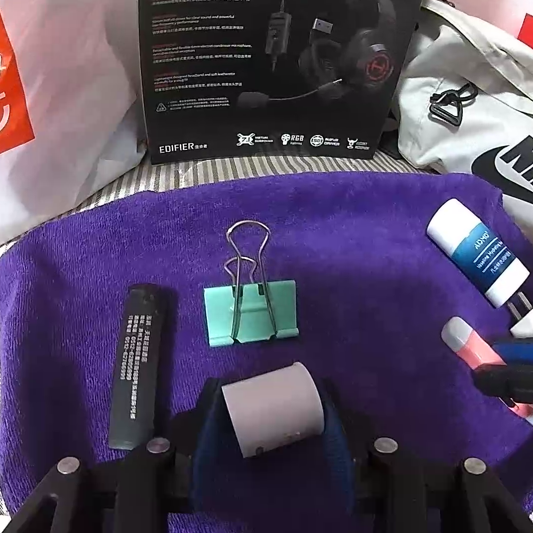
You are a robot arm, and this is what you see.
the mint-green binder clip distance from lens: 13.5 centimetres.
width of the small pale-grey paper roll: 3.2 centimetres.
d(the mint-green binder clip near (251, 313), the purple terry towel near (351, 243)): 8.6 centimetres.
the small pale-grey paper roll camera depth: 9.8 centimetres.
